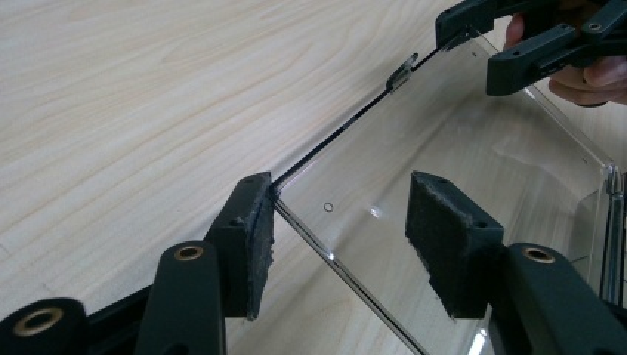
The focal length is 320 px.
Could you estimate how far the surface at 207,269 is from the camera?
about 6.2 cm
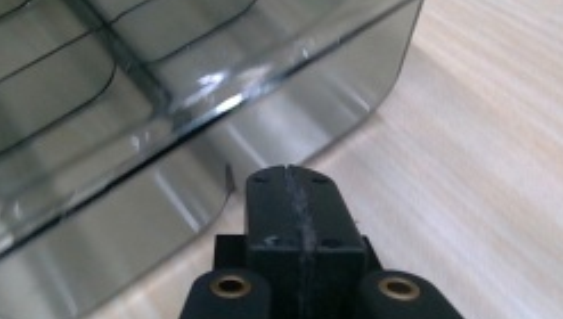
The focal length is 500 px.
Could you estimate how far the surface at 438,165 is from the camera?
about 14.6 cm
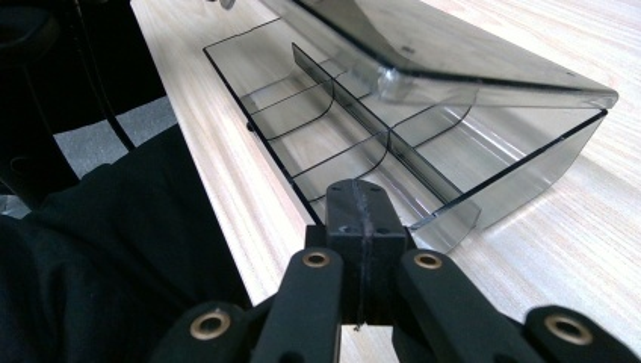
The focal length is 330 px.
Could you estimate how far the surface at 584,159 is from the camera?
about 17.1 cm
